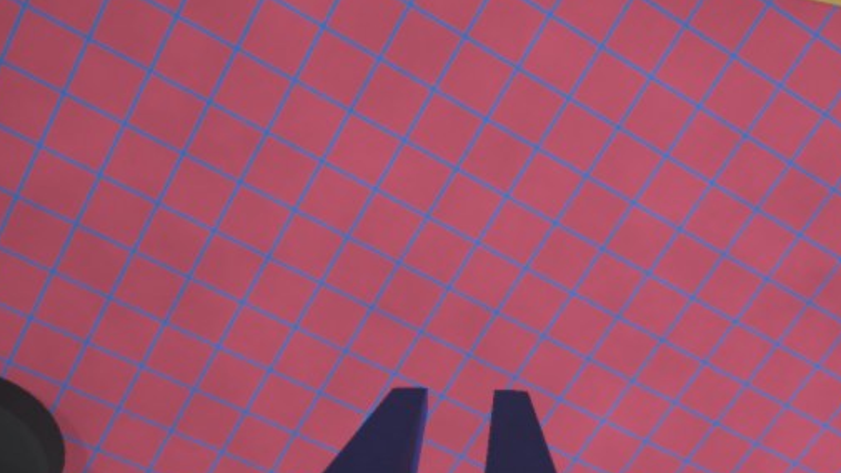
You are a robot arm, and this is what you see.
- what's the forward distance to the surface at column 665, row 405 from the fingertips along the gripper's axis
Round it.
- About 0.26 metres.
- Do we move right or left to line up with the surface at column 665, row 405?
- Right.
